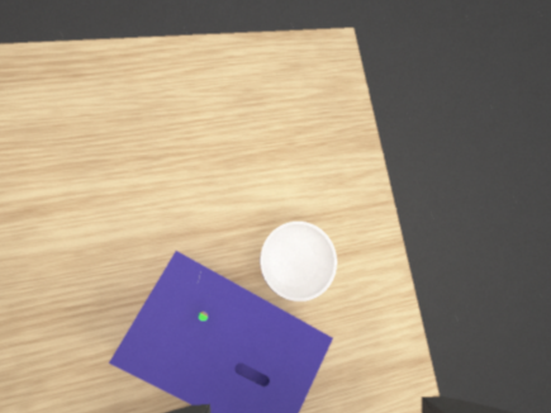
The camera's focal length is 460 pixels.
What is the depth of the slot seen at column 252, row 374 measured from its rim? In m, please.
0.01

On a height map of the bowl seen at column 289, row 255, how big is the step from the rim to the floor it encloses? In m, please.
0.02

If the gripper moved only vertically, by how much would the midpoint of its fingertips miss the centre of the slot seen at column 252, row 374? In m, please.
0.04

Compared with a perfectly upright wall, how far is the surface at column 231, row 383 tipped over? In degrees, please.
90

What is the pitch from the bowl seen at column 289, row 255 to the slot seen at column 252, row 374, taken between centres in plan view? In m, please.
0.12

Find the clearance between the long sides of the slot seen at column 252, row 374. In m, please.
0.01

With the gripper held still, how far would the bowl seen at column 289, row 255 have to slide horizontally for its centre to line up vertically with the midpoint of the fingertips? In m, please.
0.11

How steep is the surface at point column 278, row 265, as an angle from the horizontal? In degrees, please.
1

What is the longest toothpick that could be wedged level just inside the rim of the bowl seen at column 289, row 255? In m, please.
0.08

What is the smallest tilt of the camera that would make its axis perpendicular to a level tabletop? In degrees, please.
18

